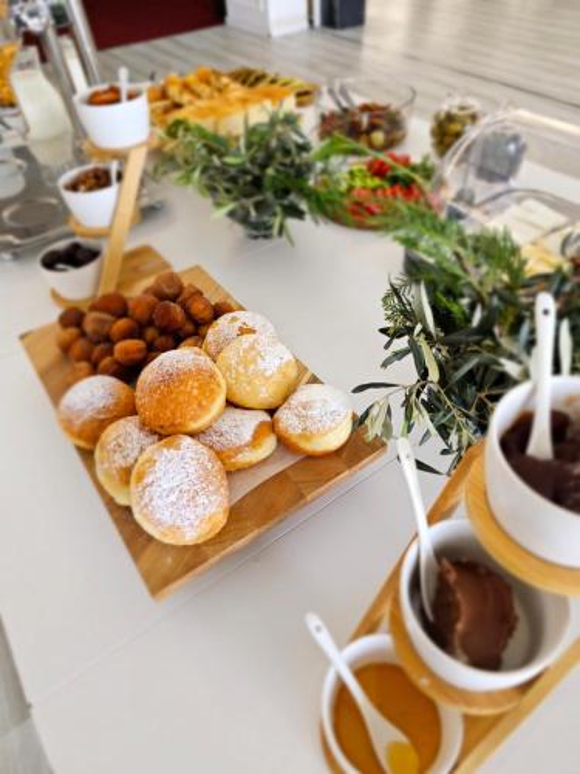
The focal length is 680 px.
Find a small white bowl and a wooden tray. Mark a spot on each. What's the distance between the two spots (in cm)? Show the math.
Small white bowl: at (528, 607), depth ≈ 42.5 cm
Wooden tray: at (248, 508), depth ≈ 60.5 cm
Gap in the image plane ≈ 18.8 cm
Depth gap = 60.5 − 42.5 = 18.0 cm
Straight-line distance = √(gap in the image plane² + depth gap²) = √(18.8² + 18.0²) = 26.0 cm
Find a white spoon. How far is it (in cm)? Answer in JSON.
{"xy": [423, 528], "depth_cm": 41.4}
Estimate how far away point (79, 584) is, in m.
0.619
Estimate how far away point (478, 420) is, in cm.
50.2
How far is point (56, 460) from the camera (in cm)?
73.2
